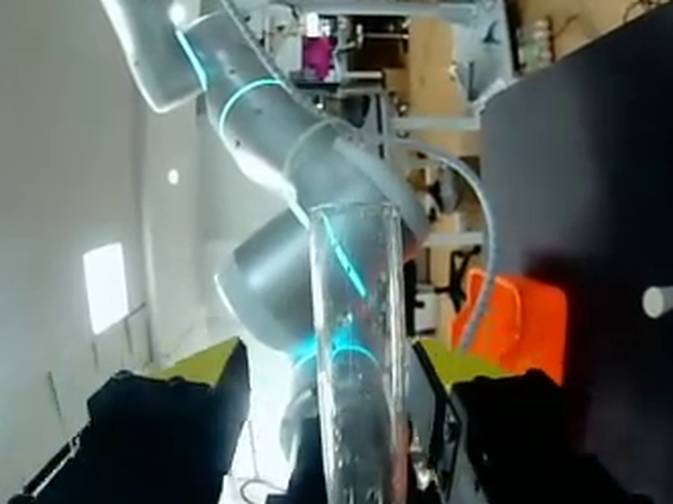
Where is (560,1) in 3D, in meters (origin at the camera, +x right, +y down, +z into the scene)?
(0.928, -0.976, 1.363)

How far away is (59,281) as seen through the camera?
7.599ft

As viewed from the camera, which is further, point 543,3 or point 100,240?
point 100,240

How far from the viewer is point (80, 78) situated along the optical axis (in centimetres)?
242.6

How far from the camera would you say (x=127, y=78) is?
318.6 cm

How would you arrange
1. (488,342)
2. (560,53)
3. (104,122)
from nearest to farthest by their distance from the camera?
(488,342)
(560,53)
(104,122)

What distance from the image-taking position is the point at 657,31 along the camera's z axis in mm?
227

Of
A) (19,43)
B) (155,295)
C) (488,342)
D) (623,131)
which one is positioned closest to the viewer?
(623,131)

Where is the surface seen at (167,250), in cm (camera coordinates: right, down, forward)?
(-169.2, 2.8, 413.7)

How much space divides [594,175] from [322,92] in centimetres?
483.0

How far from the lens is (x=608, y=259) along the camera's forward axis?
0.337 meters

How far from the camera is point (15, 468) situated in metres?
1.600

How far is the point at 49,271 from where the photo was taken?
2.206m

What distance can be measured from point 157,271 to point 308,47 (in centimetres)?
315.9

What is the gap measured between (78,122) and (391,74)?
3334 mm

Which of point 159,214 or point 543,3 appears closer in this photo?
point 543,3

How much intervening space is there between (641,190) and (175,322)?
454.2 centimetres

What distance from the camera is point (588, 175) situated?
36.0cm

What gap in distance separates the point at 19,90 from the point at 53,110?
38.2 cm

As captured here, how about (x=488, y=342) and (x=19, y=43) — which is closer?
(x=488, y=342)

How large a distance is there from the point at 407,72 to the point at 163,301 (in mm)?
3505

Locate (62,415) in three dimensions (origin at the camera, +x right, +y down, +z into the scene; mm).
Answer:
(-1671, 1098, 2168)

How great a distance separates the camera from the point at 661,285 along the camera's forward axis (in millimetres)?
265
